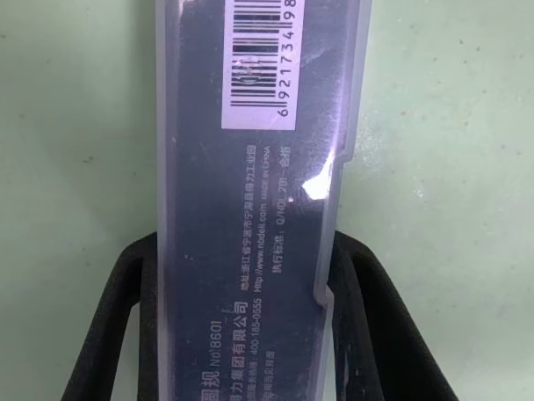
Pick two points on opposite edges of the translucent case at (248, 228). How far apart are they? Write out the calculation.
Real size ≈ 3.2 cm
Edge pixels: (159, 228), (334, 228)
Size in pixels = 334 - 159 = 175 px
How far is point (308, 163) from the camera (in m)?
0.100
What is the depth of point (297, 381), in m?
0.116
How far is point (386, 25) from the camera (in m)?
0.108
